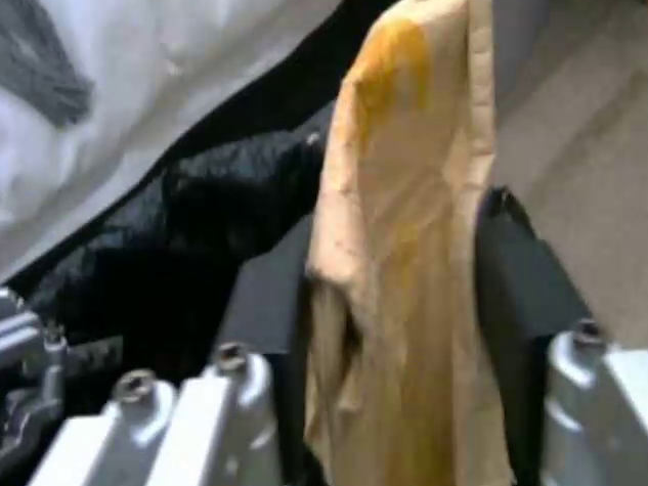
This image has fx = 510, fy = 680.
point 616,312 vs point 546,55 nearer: point 616,312
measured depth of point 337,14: 0.598 m
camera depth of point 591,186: 0.719 m
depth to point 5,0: 0.383 m
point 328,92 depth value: 0.649 m
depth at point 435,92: 0.115 m
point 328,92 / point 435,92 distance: 0.548 m
